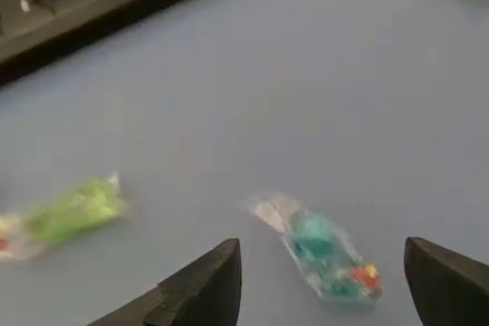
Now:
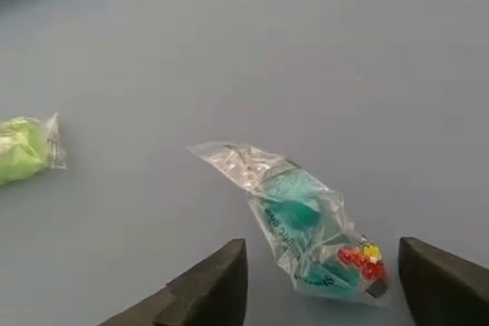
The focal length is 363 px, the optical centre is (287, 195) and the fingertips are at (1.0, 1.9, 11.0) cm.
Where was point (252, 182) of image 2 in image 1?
[285, 226]
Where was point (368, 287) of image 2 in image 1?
[370, 293]
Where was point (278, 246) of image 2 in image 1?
[304, 268]
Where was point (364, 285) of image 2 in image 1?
[367, 292]
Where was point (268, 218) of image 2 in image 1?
[297, 249]
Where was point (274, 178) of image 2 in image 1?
[298, 220]
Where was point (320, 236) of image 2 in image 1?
[335, 260]
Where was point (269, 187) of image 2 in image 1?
[296, 227]
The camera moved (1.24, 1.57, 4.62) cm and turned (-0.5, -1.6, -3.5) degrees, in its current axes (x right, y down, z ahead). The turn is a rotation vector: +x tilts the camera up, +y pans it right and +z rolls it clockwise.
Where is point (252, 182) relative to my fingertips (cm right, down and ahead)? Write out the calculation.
Same point in image 1: (285, 226)
Lens distortion: small
Without the rotation = (285, 226) rotated by (0.5, 1.6, 3.5) degrees = (293, 223)
Disparity in x = 293 - 252 = 41 px
Pixels from centre = 293 - 287 = 6 px
Depth = (focal length × move right - pixels from centre × move ahead) / disparity = (363 × 1.24 - 6 × 4.62) / 41 = (450.12 - 27.72) / 41 = 422.4 / 41 = 10.3 cm
Right of the camera = (x - centre x) × depth / focal length = (252 - 287) × 10.3 / 363 = -1.0 cm
Down from the camera = (y - centre y) × depth / focal length = (182 - 195) × 10.3 / 363 = -0.4 cm
Offset = (right, down, depth) - fingertips = (-1.0, -0.4, 10.3) - (1.0, 1.9, 11.0) = (-2.0, -2.3, -0.7) cm
Would the fingertips close on that exact spot? no
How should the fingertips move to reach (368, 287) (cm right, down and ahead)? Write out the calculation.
Same point in image 1: (370, 293)
Lens distortion: small
Without the rotation = (370, 293) rotated by (0.5, 1.6, 3.5) degrees = (374, 295)
Disparity in y = 295 - 287 = 8 px, too small to triangulate
Depth by eye ≈ 9.5 cm
Right of the camera = (x - centre x) × depth / focal length = (368 - 287) × 9.5 / 363 = 2.1 cm
Down from the camera = (y - centre y) × depth / focal length = (287 - 195) × 9.5 / 363 = 2.4 cm
Offset = (right, down, depth) - fingertips = (2.1, 2.4, 9.5) - (1.0, 1.9, 11.0) = (1.1, 0.5, -1.5) cm
Would the fingertips close on that exact spot? yes
